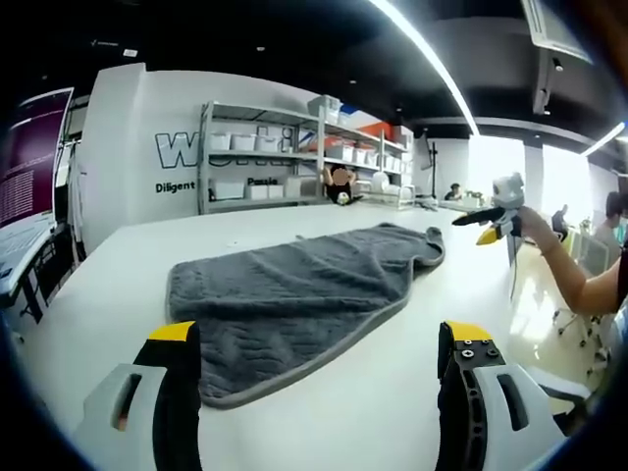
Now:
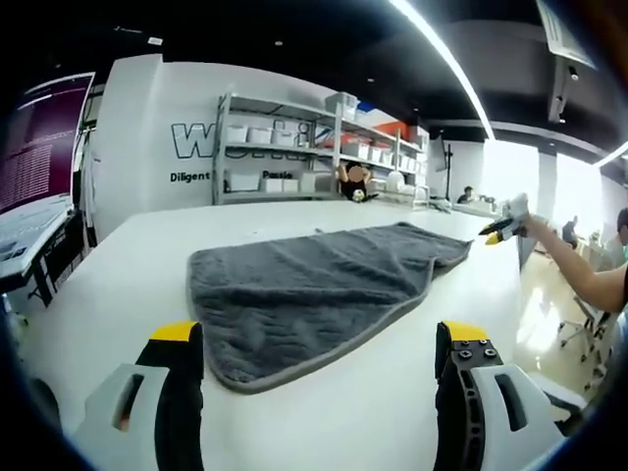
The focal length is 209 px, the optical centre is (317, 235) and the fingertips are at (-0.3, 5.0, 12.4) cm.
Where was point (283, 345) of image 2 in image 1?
[257, 359]
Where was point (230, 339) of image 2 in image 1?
[205, 354]
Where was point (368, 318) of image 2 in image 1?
[346, 327]
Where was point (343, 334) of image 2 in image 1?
[319, 345]
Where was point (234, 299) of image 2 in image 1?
[210, 313]
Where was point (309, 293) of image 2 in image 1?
[285, 304]
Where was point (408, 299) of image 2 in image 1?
[389, 305]
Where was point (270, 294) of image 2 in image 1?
[246, 307]
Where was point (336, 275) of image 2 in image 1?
[314, 283]
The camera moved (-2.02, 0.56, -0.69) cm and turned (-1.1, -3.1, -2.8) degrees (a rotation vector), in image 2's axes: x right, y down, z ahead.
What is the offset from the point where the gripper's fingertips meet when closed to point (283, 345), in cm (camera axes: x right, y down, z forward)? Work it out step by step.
Match in image 1: (257, 359)
Lens distortion: too large to triangulate
Estimated depth ≈ 17.4 cm
Right of the camera ≈ -3.2 cm
Down from the camera ≈ 10.3 cm
Offset = (right, down, depth) - fingertips = (-3.2, 10.3, 17.4) - (-0.3, 5.0, 12.4) = (-2.9, 5.3, 5.0) cm
If I closed now, would that point be between the fingertips? no
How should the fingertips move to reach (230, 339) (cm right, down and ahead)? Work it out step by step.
Match in image 1: (205, 354)
Lens distortion: too large to triangulate
Estimated depth ≈ 17.0 cm
Right of the camera ≈ -8.4 cm
Down from the camera ≈ 10.0 cm
Offset = (right, down, depth) - fingertips = (-8.4, 10.0, 17.0) - (-0.3, 5.0, 12.4) = (-8.1, 5.0, 4.6) cm
If I closed now, would that point be between the fingertips? no
